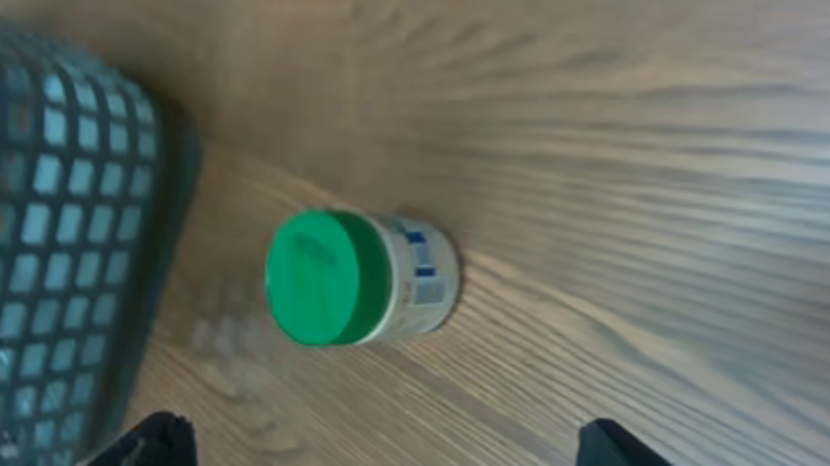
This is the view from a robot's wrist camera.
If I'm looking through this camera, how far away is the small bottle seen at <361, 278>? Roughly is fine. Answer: About 303 mm.
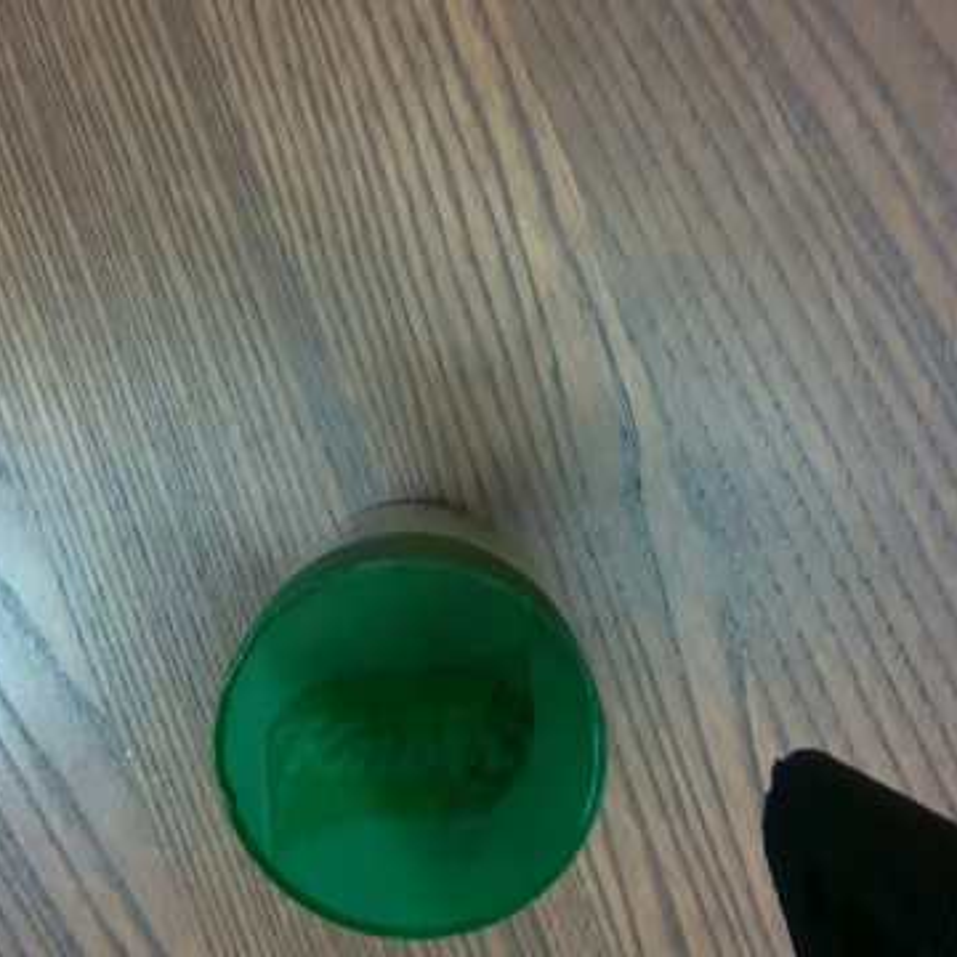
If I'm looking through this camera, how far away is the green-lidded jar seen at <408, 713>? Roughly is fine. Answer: About 140 mm.
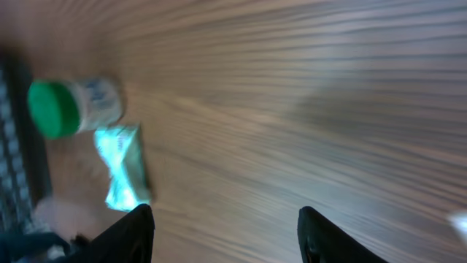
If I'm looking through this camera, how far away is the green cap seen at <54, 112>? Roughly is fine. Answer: About 260 mm.
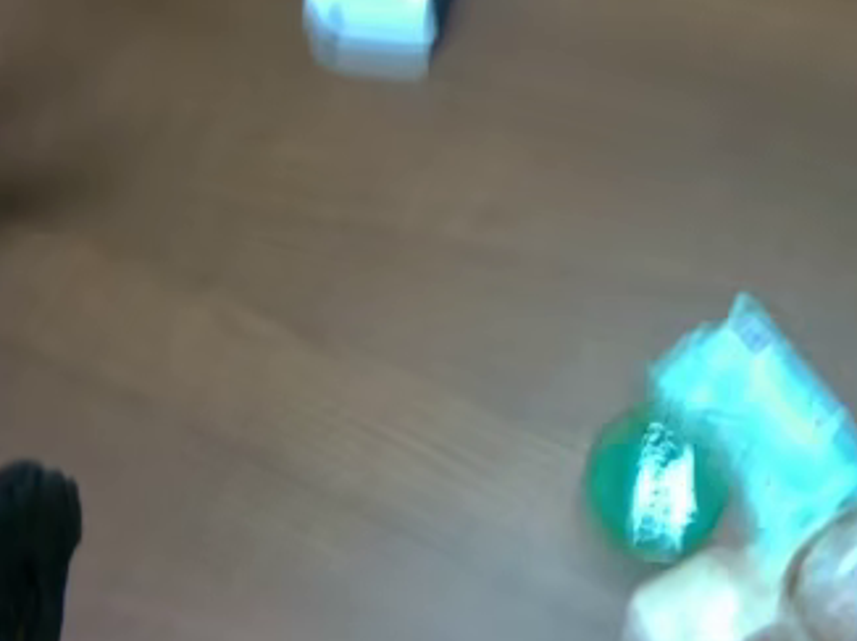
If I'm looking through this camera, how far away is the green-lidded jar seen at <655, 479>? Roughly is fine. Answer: About 391 mm.
